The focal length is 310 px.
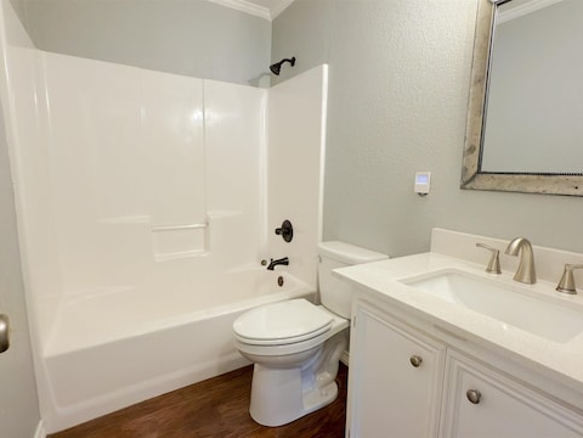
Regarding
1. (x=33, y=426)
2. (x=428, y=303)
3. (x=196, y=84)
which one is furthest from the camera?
(x=196, y=84)

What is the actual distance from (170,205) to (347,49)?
1573 millimetres

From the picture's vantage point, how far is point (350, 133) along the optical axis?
1774mm

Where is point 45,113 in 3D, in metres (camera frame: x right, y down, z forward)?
(-1.44, -0.62, 1.92)

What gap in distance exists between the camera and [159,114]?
7.23 feet

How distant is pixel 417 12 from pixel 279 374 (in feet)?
5.81

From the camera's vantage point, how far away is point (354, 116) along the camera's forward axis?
5.72 feet

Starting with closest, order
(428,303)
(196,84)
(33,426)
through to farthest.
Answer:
(428,303), (33,426), (196,84)

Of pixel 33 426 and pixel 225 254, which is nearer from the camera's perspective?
pixel 33 426

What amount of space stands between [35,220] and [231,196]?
1.22m

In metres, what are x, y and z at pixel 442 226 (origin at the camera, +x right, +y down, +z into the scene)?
(0.67, 0.03, 1.32)

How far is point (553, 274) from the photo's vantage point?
974 mm

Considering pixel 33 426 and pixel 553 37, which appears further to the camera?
pixel 33 426

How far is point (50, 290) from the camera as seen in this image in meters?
1.80

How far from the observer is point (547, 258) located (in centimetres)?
99

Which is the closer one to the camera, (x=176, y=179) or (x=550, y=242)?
(x=550, y=242)

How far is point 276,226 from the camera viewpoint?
8.44 ft

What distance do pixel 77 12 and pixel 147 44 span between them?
38 cm

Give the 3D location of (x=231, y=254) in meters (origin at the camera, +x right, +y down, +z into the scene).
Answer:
(-0.48, 0.29, 2.56)

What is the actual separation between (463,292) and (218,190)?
6.17 feet

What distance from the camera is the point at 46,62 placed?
1.89 meters

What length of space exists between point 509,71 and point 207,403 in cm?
199

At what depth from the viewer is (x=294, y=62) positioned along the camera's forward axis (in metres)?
2.24
